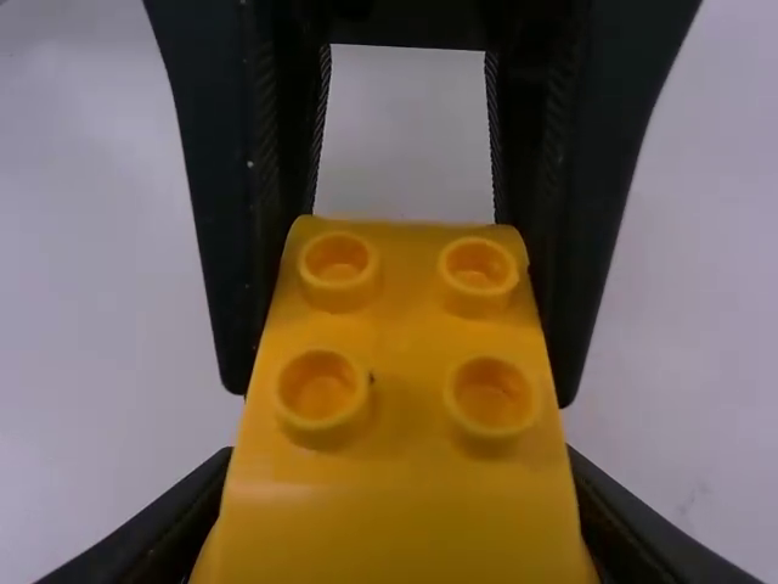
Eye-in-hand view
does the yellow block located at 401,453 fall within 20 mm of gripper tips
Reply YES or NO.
NO.
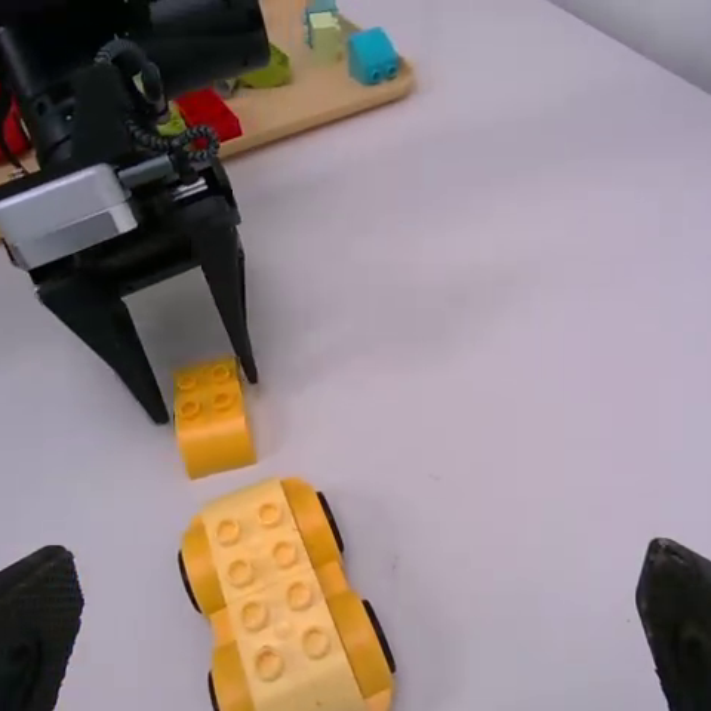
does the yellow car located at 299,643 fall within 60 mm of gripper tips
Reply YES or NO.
NO.
